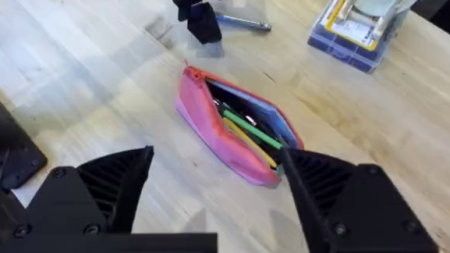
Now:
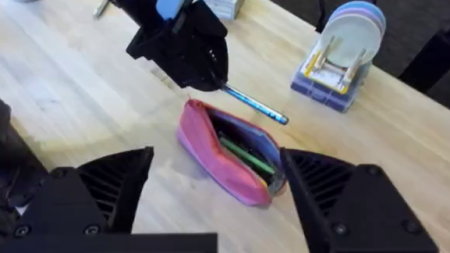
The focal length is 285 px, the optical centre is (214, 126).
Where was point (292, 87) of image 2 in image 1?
[309, 42]
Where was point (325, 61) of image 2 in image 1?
[352, 9]
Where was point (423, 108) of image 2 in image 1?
out of view
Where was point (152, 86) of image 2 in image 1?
[147, 46]
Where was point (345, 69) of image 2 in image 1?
[376, 18]
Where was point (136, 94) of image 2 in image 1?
[129, 58]
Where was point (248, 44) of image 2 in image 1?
out of view
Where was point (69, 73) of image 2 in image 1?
[53, 34]
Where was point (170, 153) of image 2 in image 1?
[169, 126]
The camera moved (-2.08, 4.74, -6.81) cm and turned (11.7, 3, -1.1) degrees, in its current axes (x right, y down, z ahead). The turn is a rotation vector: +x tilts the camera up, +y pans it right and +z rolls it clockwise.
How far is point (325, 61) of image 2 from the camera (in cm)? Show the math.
Match in image 1: (352, 9)
Lens distortion: small
Without the rotation = (352, 9) rotated by (-11.7, -3, 1.1) degrees = (328, 77)
Disparity in y = 77 - 61 = 16 px
Pixels from centre = 77 - 126 = -49 px
Depth = (focal length * move down - pixels from centre * move ahead) / disparity = (285 * 4.74 - (-49) * (-6.81)) / 16 = (1350.9 - 333.69) / 16 = 1017.21 / 16 = 63.6 cm
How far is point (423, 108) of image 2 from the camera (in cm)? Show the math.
Match in image 1: out of view, so can't triangulate
Estimated depth ≈ 63.6 cm
